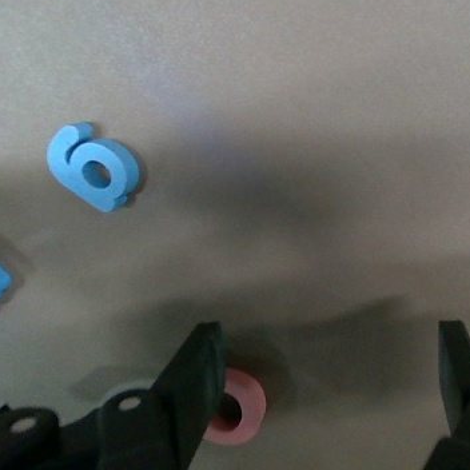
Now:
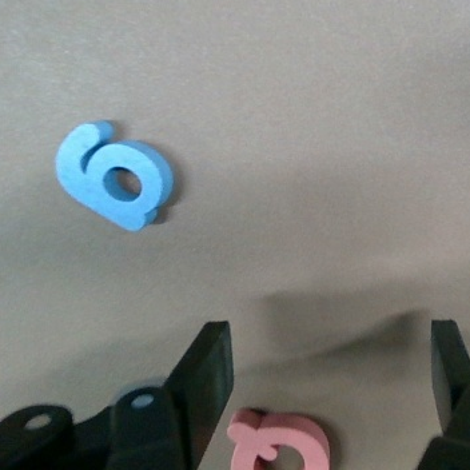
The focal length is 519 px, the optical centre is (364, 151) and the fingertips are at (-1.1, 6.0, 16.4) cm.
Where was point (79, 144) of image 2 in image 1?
[64, 141]
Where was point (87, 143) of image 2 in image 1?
[70, 141]
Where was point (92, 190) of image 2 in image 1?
[74, 178]
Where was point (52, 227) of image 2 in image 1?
[45, 206]
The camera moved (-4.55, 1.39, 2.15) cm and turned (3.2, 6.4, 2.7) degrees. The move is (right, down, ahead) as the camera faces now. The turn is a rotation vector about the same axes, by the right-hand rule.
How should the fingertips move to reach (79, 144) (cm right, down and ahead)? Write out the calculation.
Match in image 1: (64, 141)
Lens distortion: small
Without the rotation = (64, 141) rotated by (-3.2, -6.4, -2.7) degrees = (-19, 187)
Parallax in x = -19 − 79 = -98 px
Pixels from centre = -19 − 364 = -383 px
Depth = (focal length × move right − pixels from centre × move ahead) / parallax = (519 × (-4.55) − (-383) × 2.15) / (-98) = (-2361.45 − (-823.45)) / (-98) = -1538 / (-98) = 15.7 cm
Right of the camera = (x − centre x) × depth / focal length = (79 − 364) × 15.7 / 519 = -8.6 cm
Down from the camera = (y − centre y) × depth / focal length = (144 − 151) × 15.7 / 519 = -0.2 cm
From the fingertips = (right, down, depth) − fingertips = (-8.6, -0.2, 15.7) − (-1.1, 6.0, 16.4) = (-7.5, -6.2, -0.7) cm
Between the fingers? no
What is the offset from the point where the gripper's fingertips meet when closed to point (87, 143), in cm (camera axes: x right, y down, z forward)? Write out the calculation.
Match in image 1: (70, 141)
Lens distortion: small
Without the rotation = (70, 141) rotated by (-3.2, -6.4, -2.7) degrees = (-12, 187)
Parallax in x = -12 − 87 = -99 px
Pixels from centre = -12 − 364 = -376 px
Depth = (focal length × move right − pixels from centre × move ahead) / parallax = (519 × (-4.55) − (-376) × 2.15) / (-99) = (-2361.45 − (-808.4)) / (-99) = -1553.05 / (-99) = 15.7 cm
Right of the camera = (x − centre x) × depth / focal length = (87 − 364) × 15.7 / 519 = -8.4 cm
Down from the camera = (y − centre y) × depth / focal length = (143 − 151) × 15.7 / 519 = -0.2 cm
From the fingertips = (right, down, depth) − fingertips = (-8.4, -0.2, 15.7) − (-1.1, 6.0, 16.4) = (-7.3, -6.2, -0.7) cm
Between the fingers? no
